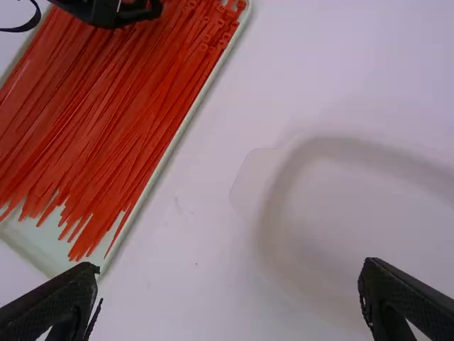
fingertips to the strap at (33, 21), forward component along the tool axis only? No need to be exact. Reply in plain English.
To be level with the strap at (33, 21), the gripper must still advance 0.35 m.
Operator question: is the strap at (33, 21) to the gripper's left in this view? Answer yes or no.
Yes.
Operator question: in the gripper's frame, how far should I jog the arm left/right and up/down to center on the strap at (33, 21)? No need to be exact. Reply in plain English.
The sideways and vertical offset from the gripper's axis to the strap at (33, 21) is 0.26 m to the left and 0.09 m up.
